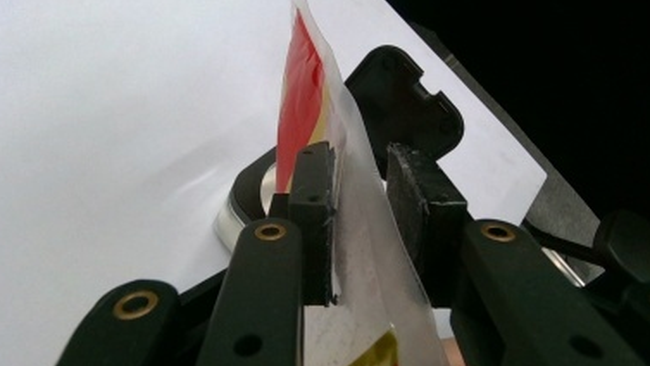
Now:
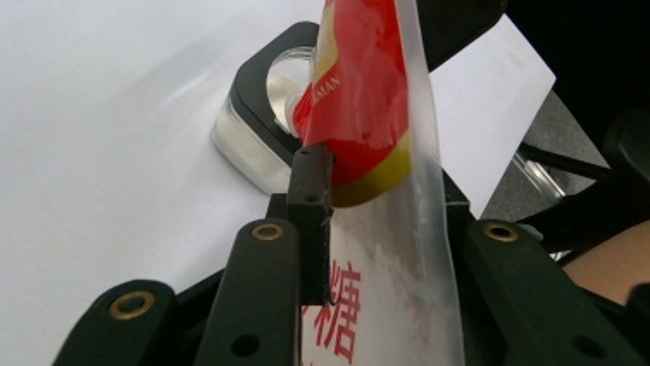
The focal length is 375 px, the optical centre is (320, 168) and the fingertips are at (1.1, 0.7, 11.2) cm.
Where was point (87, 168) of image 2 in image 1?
[101, 250]
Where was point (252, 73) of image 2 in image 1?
[249, 178]
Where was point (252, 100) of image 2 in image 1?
[247, 202]
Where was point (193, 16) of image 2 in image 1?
[210, 119]
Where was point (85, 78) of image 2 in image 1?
[111, 171]
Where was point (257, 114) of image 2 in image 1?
[250, 214]
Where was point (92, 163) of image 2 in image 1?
[106, 246]
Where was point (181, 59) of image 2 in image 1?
[195, 156]
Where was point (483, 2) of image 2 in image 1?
[445, 128]
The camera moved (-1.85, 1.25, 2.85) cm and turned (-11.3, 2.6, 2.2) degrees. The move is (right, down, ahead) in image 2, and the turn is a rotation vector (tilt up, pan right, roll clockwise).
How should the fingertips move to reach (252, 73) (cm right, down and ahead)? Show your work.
In image 1: (249, 178)
Lens distortion: small
With the camera's turn undone = (249, 178) rotated by (11.3, -2.6, -2.2) degrees = (229, 106)
Parallax in y = 106 - 73 = 33 px
Pixels from centre = 106 - 168 = -62 px
Depth = (focal length * move down - pixels from centre * move ahead) / parallax = (375 * 1.25 - (-62) * 2.85) / 33 = (468.75 - (-176.7)) / 33 = 645.45 / 33 = 19.6 cm
Right of the camera = (x - centre x) * depth / focal length = (252 - 320) * 19.6 / 375 = -3.6 cm
Down from the camera = (y - centre y) * depth / focal length = (73 - 168) * 19.6 / 375 = -5.0 cm
Offset = (right, down, depth) - fingertips = (-3.6, -5.0, 19.6) - (1.1, 0.7, 11.2) = (-4.7, -5.7, 8.4) cm
Would closing now pinch that exact spot? no
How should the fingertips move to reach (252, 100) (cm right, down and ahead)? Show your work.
In image 1: (247, 202)
Lens distortion: small
With the camera's turn undone = (247, 202) rotated by (11.3, -2.6, -2.2) degrees = (229, 131)
Parallax in y = 131 - 100 = 31 px
Pixels from centre = 131 - 168 = -37 px
Depth = (focal length * move down - pixels from centre * move ahead) / parallax = (375 * 1.25 - (-37) * 2.85) / 31 = (468.75 - (-105.45)) / 31 = 574.2 / 31 = 18.5 cm
Right of the camera = (x - centre x) * depth / focal length = (252 - 320) * 18.5 / 375 = -3.4 cm
Down from the camera = (y - centre y) * depth / focal length = (100 - 168) * 18.5 / 375 = -3.4 cm
Offset = (right, down, depth) - fingertips = (-3.4, -3.4, 18.5) - (1.1, 0.7, 11.2) = (-4.5, -4.1, 7.3) cm
Would closing now pinch that exact spot? no
